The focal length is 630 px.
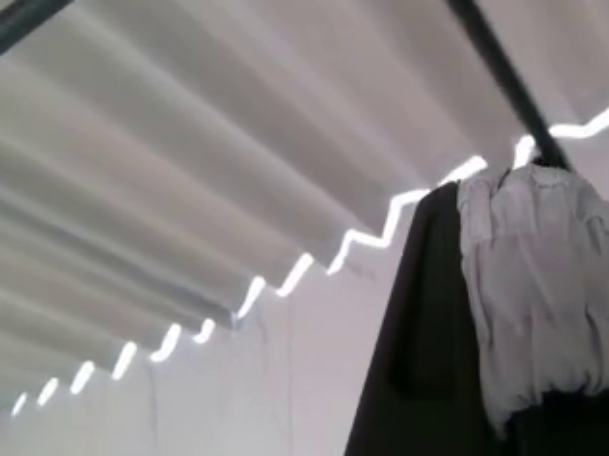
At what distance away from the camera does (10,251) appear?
5.314 feet

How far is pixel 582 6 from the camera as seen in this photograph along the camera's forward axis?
1.11 metres

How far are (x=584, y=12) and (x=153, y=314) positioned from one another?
1.40m

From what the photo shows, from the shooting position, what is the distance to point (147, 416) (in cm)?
191.2

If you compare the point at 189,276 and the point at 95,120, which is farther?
the point at 189,276

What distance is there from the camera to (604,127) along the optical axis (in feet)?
4.39

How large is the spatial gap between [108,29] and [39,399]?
1511 mm

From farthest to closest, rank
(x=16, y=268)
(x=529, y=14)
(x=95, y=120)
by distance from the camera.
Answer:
(x=16, y=268) → (x=95, y=120) → (x=529, y=14)

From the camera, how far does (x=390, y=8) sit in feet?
3.70

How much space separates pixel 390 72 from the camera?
1.24 metres

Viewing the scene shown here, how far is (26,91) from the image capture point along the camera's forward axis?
4.145 ft

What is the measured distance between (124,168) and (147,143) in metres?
0.10

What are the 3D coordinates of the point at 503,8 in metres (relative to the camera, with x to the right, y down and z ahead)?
(0.374, -0.415, 1.120)

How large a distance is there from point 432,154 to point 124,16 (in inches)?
27.55

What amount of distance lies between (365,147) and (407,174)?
13.8 centimetres

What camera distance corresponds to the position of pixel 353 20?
1150mm

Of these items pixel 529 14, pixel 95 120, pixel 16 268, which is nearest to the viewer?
pixel 529 14

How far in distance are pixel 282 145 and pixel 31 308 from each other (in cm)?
88.2

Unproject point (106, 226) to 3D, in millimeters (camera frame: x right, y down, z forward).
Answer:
(-458, -6, 1581)

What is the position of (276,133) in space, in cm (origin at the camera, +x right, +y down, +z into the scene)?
(-5.5, -20.5, 137.5)

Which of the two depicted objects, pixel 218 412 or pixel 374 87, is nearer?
pixel 374 87

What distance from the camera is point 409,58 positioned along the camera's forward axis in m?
1.21
